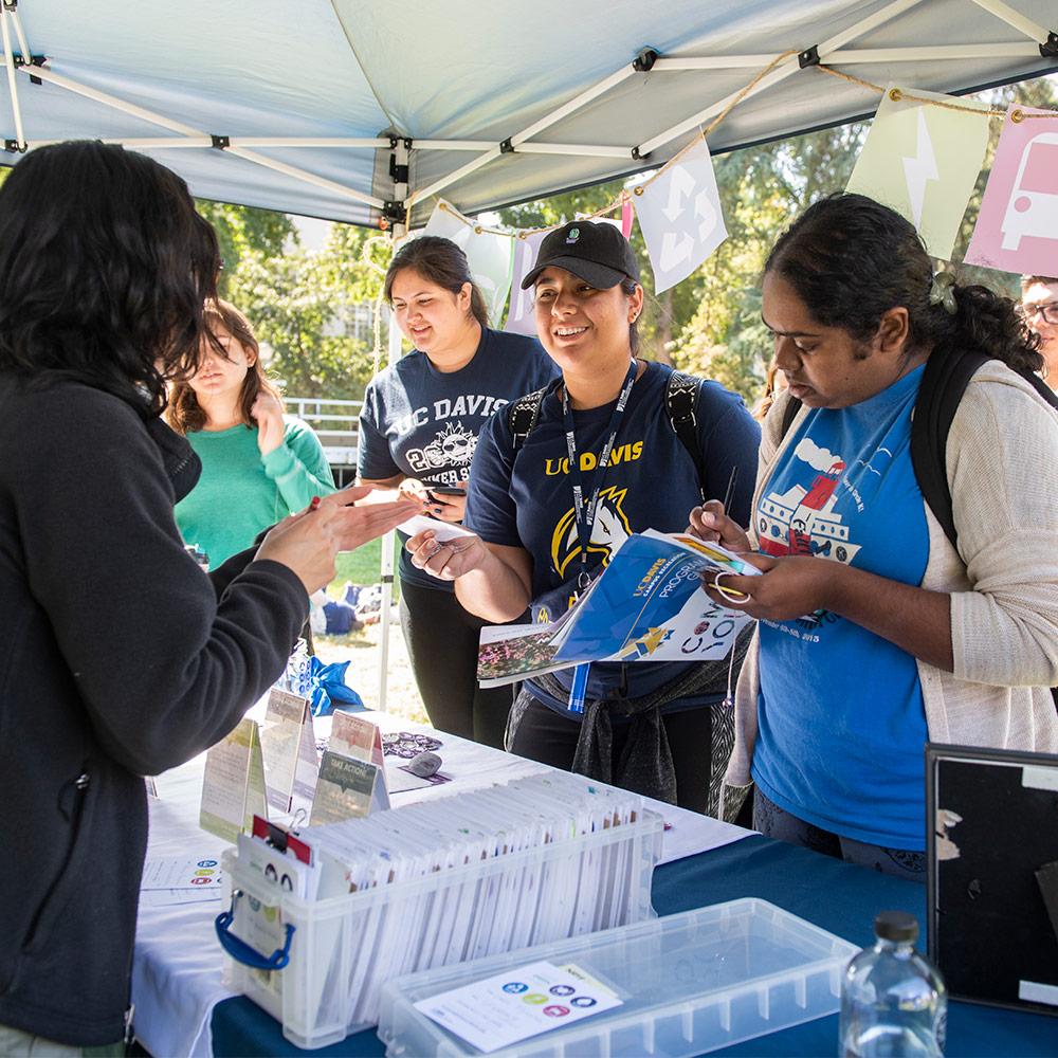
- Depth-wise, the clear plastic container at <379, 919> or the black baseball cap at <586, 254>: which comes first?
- The clear plastic container.
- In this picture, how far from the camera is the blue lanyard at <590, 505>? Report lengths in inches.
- About 95.3 inches.
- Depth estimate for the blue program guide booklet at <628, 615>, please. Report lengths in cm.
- About 201.7 centimeters.
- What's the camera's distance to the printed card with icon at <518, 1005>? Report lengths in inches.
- About 62.1 inches.
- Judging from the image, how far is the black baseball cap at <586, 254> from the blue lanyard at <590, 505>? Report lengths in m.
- About 0.380 meters.
